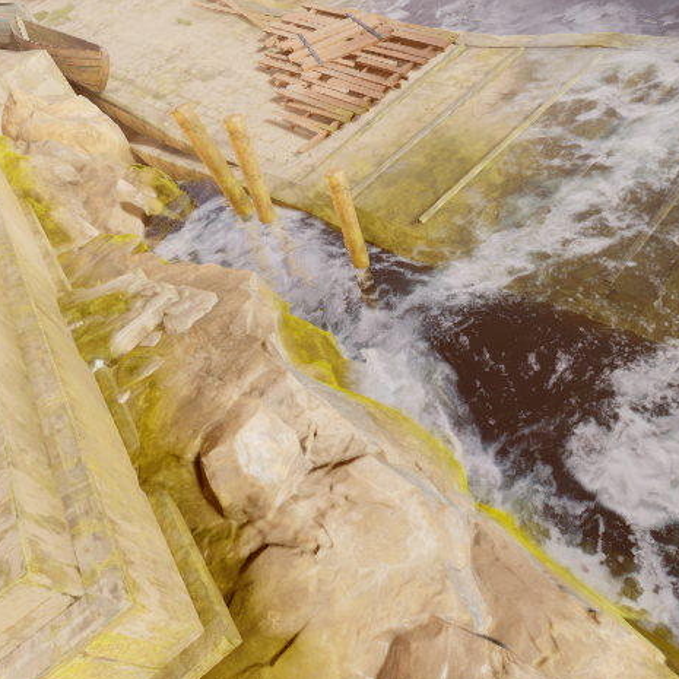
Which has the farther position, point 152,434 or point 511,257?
point 511,257

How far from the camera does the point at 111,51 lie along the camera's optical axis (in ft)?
50.9

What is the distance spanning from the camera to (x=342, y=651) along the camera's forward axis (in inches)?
117

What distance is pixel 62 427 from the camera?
3.48 m

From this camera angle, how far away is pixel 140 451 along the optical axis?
171 inches

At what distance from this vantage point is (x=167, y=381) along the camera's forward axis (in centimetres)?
504

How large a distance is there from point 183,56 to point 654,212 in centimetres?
1338

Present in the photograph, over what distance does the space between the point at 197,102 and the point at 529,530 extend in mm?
12714

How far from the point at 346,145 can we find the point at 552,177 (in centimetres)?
428

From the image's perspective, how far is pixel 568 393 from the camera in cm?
615

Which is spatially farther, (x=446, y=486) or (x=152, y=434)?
(x=152, y=434)

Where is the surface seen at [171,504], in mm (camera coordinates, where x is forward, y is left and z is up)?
(3877, 1434, -1421)

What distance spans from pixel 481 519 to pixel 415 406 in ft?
6.71

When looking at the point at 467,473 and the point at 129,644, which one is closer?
the point at 129,644

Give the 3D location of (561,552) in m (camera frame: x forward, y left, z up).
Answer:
(4.29, -2.13, -2.06)

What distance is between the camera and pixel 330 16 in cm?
1408

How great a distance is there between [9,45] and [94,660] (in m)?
21.3

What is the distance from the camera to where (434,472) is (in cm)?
427

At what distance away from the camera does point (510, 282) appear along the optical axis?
6632 millimetres

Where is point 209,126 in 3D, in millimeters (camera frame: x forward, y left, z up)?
(11942, 3155, 5105)

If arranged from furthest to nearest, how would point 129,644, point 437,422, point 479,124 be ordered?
1. point 479,124
2. point 437,422
3. point 129,644

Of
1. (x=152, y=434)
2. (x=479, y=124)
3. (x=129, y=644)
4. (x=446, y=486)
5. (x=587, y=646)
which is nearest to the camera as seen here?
(x=129, y=644)

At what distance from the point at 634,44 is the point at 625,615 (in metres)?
10.7
